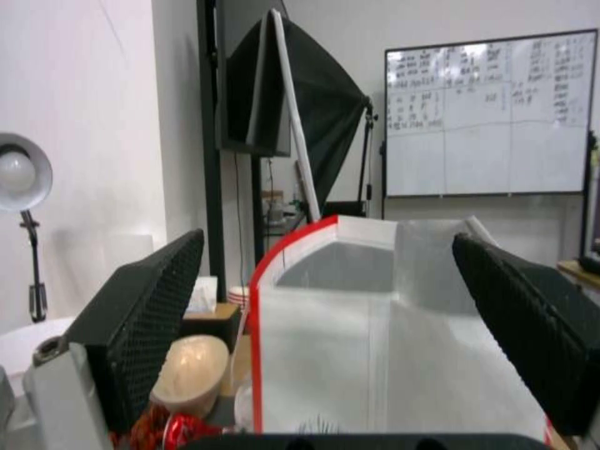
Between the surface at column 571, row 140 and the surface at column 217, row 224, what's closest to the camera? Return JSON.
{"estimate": "surface at column 217, row 224"}

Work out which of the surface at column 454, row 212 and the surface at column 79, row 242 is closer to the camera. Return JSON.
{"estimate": "surface at column 79, row 242"}

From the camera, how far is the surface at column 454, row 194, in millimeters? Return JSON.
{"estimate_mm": 2407}

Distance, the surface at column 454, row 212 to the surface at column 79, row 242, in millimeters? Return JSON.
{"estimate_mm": 2760}

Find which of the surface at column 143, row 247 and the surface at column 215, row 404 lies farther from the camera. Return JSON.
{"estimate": "surface at column 143, row 247"}

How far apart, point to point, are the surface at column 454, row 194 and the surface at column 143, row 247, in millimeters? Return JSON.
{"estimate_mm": 2300}

